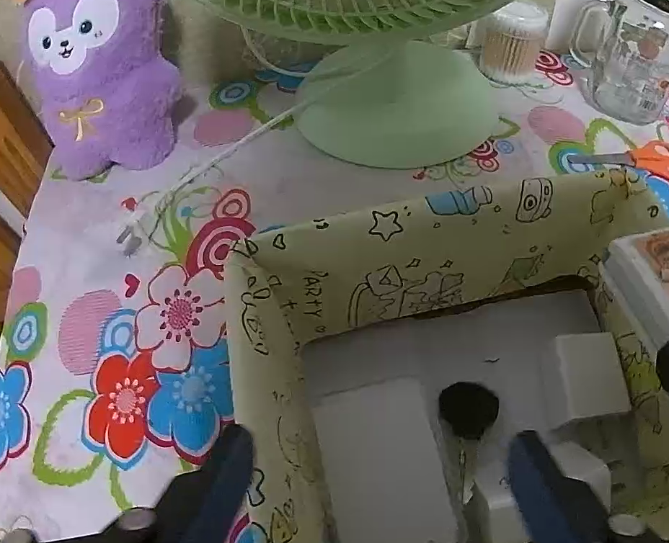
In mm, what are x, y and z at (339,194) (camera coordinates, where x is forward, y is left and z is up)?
(314, -3, 55)

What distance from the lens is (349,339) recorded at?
9.41 inches

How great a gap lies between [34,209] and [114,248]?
5.32 inches

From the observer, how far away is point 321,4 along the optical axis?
7.32 inches

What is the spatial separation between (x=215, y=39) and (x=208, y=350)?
30.0 centimetres

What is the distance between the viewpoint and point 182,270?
0.961 ft

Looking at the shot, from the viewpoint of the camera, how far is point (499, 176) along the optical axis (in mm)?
309

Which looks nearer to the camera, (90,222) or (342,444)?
(342,444)

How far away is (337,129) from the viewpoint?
33.3 cm

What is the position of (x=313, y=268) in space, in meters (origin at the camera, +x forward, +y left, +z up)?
(0.185, 0.009, 0.001)

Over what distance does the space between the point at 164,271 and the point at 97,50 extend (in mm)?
182

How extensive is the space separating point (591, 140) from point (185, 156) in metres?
0.349

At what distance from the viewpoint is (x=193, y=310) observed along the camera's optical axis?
27.5cm

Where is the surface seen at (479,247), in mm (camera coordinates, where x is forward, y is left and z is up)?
(193, -65, 12)

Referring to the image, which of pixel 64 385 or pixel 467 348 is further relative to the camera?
pixel 64 385

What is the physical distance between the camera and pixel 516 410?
0.695ft

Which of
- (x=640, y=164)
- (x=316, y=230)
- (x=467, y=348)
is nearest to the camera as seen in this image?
(x=316, y=230)

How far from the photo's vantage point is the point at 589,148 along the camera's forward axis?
12.66 inches

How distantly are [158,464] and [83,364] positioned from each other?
94mm

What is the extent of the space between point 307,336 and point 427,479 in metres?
0.095

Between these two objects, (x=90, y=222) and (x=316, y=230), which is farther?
(x=90, y=222)

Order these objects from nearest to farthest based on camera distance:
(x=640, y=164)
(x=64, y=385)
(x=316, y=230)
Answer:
1. (x=316, y=230)
2. (x=64, y=385)
3. (x=640, y=164)

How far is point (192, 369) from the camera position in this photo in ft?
0.830
